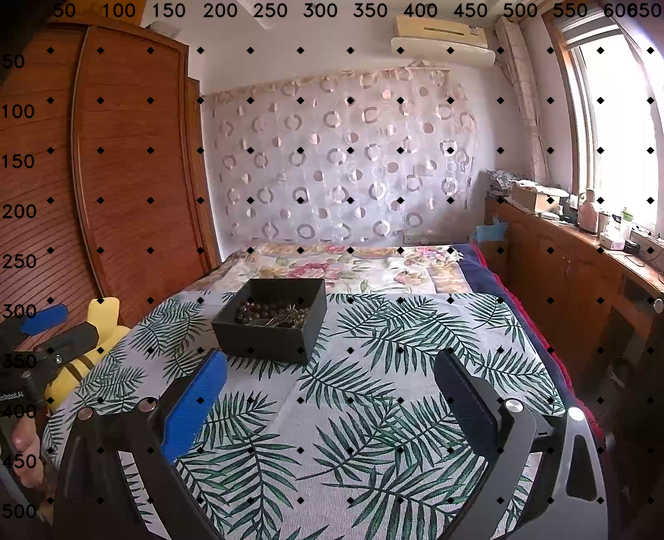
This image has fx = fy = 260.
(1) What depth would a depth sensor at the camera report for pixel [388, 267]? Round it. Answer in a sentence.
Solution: I'd say 49 inches.
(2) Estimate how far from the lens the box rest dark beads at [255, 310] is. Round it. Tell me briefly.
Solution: Depth: 15 inches.
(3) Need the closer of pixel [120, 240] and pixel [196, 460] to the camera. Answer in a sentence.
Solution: That's pixel [196, 460].
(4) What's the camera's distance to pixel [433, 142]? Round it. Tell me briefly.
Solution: Around 68 inches.
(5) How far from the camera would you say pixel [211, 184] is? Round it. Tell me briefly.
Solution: Depth: 83 inches.
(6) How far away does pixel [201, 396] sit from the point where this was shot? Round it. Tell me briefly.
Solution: 3 inches, roughly.
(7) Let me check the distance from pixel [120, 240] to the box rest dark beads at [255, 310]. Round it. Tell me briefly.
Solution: About 34 inches, straight-line.
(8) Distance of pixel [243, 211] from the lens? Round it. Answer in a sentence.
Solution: Pixel [243, 211] sits about 87 inches away.
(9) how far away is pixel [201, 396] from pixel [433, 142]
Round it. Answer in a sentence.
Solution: The distance is about 86 inches.
